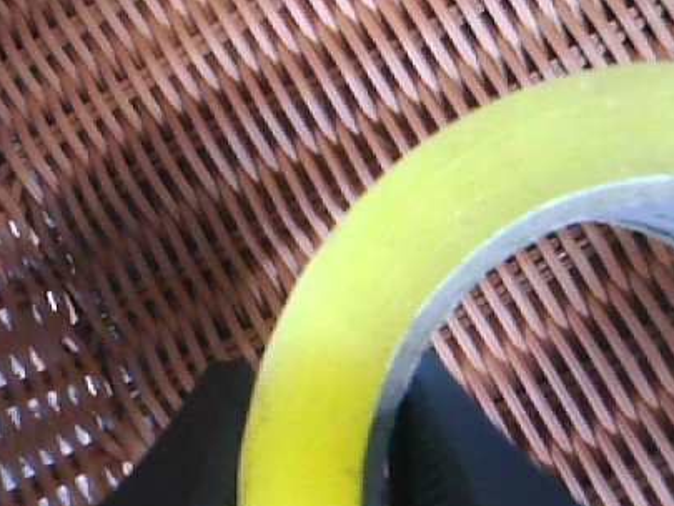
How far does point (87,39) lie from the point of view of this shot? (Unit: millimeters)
214
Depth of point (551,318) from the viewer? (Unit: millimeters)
197
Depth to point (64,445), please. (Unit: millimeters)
198
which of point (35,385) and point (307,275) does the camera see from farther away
point (35,385)
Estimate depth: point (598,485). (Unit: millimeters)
195
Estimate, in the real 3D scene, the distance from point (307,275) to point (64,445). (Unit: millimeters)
128
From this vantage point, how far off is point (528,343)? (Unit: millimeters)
198
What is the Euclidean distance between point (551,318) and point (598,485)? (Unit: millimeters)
39
